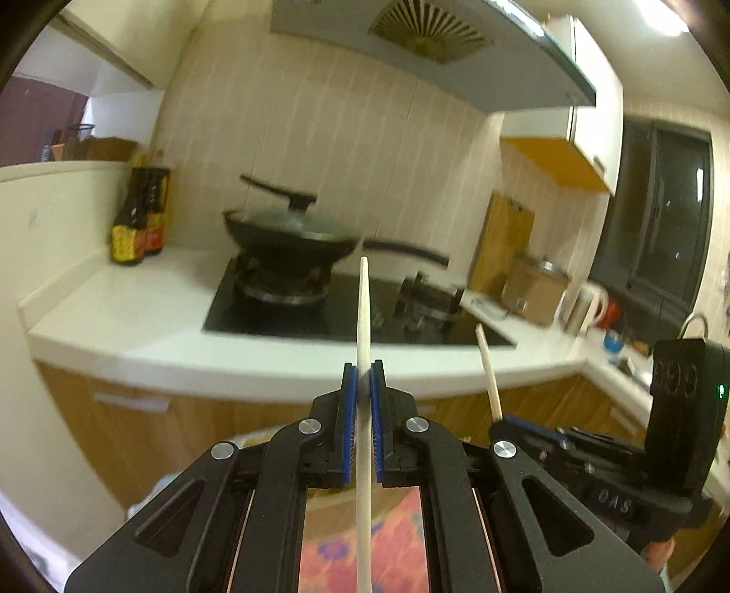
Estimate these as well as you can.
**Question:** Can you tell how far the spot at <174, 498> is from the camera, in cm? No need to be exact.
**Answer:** Approx. 5 centimetres.

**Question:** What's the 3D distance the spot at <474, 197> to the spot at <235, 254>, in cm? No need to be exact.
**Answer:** Approx. 93 centimetres.

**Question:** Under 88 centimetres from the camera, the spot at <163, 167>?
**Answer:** Yes.

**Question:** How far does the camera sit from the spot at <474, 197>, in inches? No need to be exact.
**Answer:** Approx. 40 inches.

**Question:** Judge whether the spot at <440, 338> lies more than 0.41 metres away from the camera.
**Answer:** Yes.

